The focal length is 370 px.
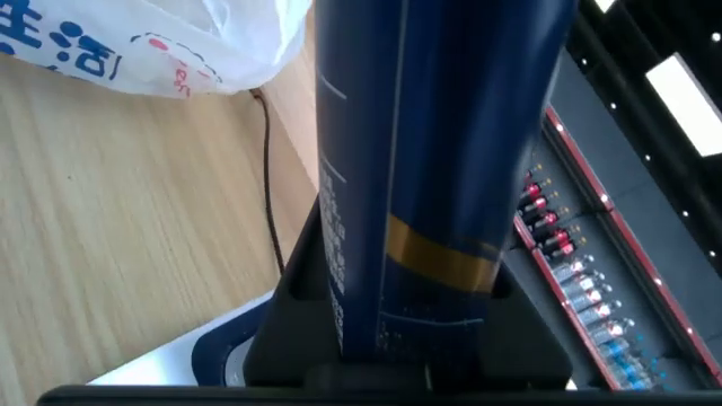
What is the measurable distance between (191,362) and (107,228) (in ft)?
0.289

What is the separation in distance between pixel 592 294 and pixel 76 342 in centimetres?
196.3

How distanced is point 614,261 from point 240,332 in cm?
198.8

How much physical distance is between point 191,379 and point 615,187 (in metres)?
2.063

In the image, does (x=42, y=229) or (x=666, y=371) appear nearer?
(x=42, y=229)

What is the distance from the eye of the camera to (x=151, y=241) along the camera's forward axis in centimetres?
19.6

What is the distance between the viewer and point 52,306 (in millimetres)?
138

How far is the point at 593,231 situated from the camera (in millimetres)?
1731

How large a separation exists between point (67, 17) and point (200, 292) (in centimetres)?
15.3

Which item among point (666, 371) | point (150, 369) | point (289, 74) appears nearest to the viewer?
point (150, 369)

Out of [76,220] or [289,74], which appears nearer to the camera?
[76,220]

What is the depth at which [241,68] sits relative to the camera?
0.831 feet

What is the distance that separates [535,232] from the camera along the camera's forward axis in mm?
1732

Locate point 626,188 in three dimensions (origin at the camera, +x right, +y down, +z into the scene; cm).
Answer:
(126.7, -7.5, 174.8)

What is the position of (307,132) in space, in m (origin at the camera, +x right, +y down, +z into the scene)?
(-0.073, -0.098, 0.503)

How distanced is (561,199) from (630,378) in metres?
0.833

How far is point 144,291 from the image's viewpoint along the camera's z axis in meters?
0.176

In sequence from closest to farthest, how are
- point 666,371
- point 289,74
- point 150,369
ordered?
point 150,369, point 289,74, point 666,371

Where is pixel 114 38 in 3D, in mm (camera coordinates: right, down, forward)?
(-135, -91, 201)

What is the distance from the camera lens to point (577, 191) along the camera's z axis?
1.762m

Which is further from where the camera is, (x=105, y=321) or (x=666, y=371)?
(x=666, y=371)

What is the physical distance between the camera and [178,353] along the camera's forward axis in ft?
0.428

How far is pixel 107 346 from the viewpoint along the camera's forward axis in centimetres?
14.8
